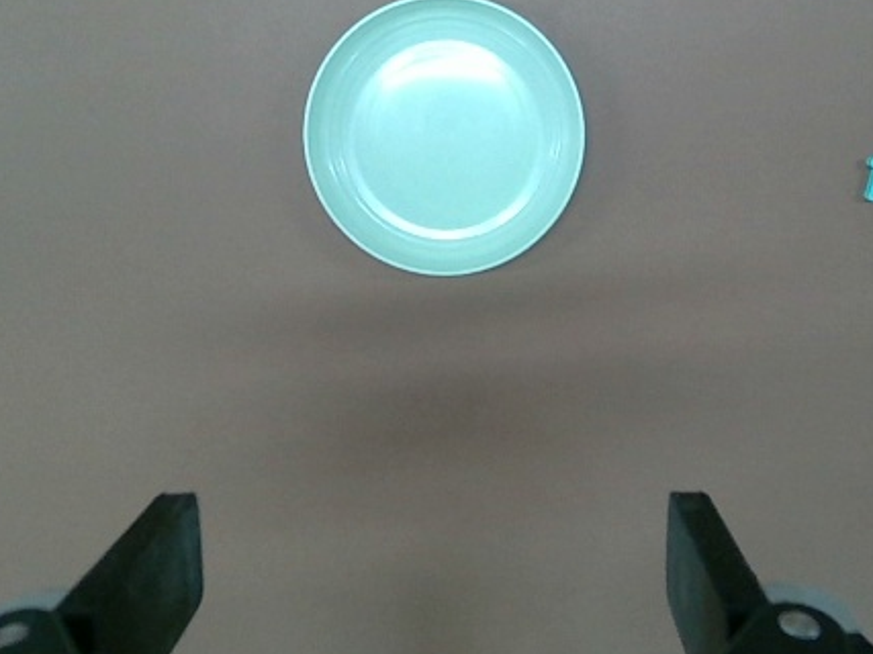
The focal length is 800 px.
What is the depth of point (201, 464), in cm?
61.0
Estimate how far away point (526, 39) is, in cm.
55.5
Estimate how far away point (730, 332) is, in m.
0.602
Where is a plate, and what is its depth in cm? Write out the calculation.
Location: (442, 119)
Edges: (305, 134), (583, 134)
Size in pixels = 583 - 305 = 278 px
True size ≈ 19.6 cm
Depth = focal length * true size / size in pixels = 800 * 19.6 / 278 = 56.4 cm
